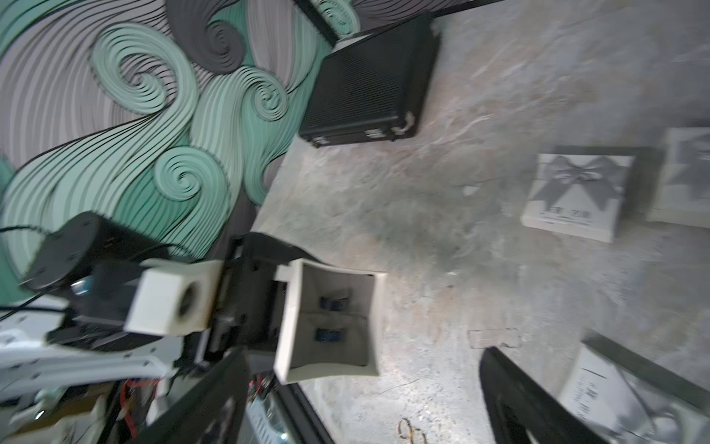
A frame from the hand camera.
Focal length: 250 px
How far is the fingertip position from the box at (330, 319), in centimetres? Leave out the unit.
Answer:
10
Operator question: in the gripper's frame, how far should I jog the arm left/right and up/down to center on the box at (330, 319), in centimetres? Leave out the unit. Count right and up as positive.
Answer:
(-2, -6)
